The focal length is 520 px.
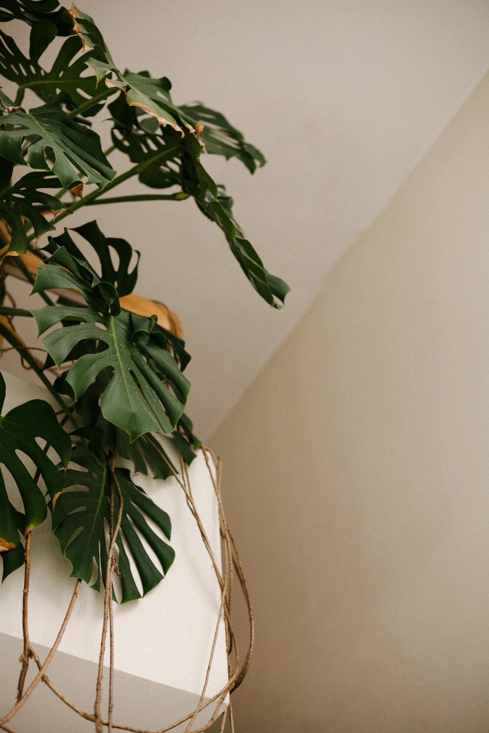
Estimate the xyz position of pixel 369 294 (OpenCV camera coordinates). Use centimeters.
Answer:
(44, -25, 181)

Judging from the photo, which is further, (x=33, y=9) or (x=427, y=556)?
(x=427, y=556)

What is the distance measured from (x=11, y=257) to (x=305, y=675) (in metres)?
1.34

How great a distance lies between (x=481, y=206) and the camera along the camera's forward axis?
1485 millimetres

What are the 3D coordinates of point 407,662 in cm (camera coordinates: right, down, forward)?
(38, 70, 121)

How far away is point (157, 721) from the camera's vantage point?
30.8 inches

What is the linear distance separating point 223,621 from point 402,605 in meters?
0.63

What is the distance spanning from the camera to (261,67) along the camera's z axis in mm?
1591

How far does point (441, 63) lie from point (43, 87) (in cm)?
122

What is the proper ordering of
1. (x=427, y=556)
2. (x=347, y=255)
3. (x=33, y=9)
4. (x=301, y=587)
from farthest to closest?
(x=347, y=255) → (x=301, y=587) → (x=427, y=556) → (x=33, y=9)

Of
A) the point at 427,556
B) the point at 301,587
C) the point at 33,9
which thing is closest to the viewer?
the point at 33,9

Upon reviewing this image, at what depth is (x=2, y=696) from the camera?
72 cm

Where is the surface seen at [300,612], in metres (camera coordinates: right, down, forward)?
(0.17, 0.75, 1.58)

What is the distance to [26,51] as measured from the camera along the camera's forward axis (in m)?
1.46

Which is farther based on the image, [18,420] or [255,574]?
[255,574]

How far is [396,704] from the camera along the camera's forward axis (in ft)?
3.92

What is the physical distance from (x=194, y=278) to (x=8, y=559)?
1.51 m

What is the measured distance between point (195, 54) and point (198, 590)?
148cm

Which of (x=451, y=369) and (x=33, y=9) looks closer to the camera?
(x=33, y=9)

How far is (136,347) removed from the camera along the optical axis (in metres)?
0.80

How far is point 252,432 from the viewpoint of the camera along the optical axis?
7.20ft

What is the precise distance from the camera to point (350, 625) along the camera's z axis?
1.40 m

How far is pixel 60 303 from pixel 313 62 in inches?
43.6
